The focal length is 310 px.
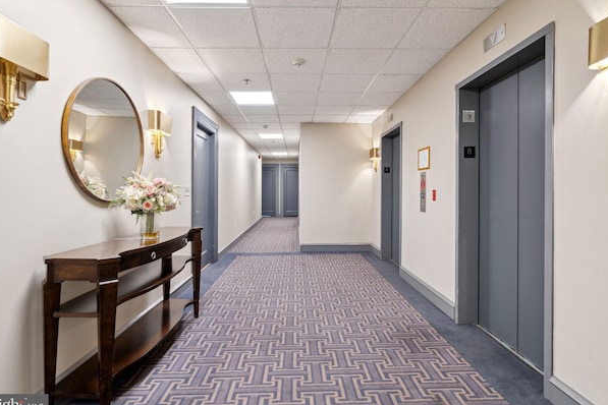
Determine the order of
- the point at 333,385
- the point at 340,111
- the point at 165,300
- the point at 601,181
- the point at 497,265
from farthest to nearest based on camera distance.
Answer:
the point at 340,111, the point at 165,300, the point at 497,265, the point at 333,385, the point at 601,181

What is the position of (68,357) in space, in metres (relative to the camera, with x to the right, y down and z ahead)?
(-1.40, 0.92, 1.87)

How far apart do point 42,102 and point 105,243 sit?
909 mm

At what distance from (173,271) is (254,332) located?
2.74 feet

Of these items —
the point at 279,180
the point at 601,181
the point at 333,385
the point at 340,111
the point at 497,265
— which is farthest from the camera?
the point at 279,180

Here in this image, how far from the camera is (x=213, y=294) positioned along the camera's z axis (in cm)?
358

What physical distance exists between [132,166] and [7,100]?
1110 mm

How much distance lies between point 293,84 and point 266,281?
251cm

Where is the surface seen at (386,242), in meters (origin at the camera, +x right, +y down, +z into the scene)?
(1.40, 0.68, 5.35)

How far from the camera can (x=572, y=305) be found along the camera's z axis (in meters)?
1.65

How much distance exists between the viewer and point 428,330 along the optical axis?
2.69 metres

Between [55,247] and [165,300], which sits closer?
[55,247]

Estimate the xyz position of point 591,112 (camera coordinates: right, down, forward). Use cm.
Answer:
(140, -44, 153)

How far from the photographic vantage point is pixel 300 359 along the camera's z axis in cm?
222

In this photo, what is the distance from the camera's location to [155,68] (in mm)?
2939

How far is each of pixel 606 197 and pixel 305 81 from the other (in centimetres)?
295

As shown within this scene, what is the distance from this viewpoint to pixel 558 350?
1735 mm

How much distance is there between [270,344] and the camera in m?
2.45

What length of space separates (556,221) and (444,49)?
1865mm

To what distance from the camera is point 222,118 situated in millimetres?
5540

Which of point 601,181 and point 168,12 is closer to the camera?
point 601,181

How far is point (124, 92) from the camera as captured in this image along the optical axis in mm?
2399

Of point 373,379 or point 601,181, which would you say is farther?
point 373,379
